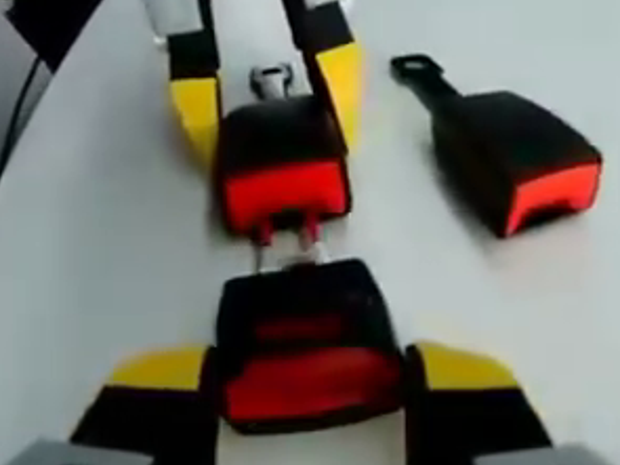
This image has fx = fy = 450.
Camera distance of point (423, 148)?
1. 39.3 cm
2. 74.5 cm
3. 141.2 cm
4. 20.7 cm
4
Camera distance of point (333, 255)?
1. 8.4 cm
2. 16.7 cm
2
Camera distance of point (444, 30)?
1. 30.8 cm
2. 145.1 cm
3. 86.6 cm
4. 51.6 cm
1
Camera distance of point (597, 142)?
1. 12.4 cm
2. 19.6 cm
2
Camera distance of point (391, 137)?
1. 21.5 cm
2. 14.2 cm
1
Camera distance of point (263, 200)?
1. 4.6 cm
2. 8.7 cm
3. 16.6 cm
3
